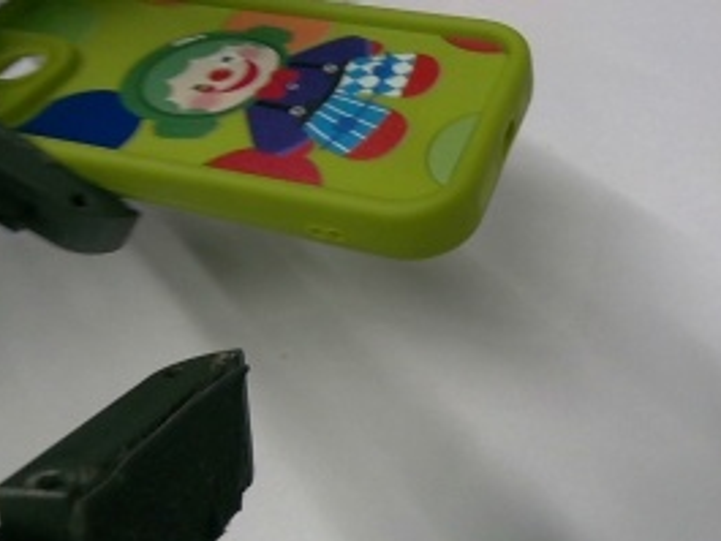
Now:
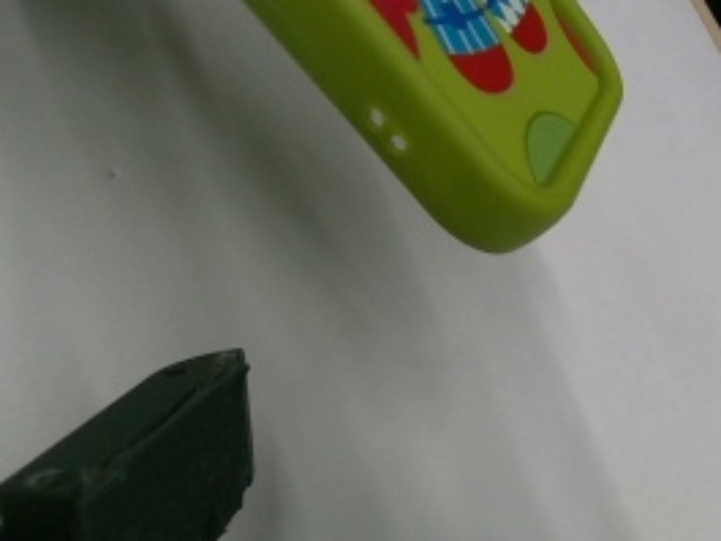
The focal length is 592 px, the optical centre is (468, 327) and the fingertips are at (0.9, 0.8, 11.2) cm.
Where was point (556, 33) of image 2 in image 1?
[451, 55]
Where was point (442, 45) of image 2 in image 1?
[338, 153]
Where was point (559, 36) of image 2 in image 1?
[455, 55]
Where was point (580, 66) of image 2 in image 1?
[483, 59]
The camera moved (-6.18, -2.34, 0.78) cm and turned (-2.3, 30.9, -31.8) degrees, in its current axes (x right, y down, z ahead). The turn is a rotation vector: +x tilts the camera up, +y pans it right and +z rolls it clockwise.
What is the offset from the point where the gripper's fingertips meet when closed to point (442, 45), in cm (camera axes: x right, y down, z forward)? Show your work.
Match in image 1: (338, 153)
Lens distortion: small
With the camera's turn undone = (338, 153) rotated by (2.3, -30.9, 31.8) degrees = (103, -79)
Parallax in x = 103 − 442 = -339 px
Pixels from centre = 103 − 468 = -365 px
Depth = (focal length × move right − pixels from centre × move ahead) / parallax = (592 × (-6.18) − (-365) × 0.78) / (-339) = (-3658.56 − (-284.7)) / (-339) = -3373.86 / (-339) = 10.0 cm
Right of the camera = (x − centre x) × depth / focal length = (442 − 468) × 10.0 / 592 = -0.4 cm
Down from the camera = (y − centre y) × depth / focal length = (45 − 327) × 10.0 / 592 = -4.8 cm
From the fingertips = (right, down, depth) − fingertips = (-0.4, -4.8, 10.0) − (0.9, 0.8, 11.2) = (-1.3, -5.6, -1.2) cm
Between the fingers? no
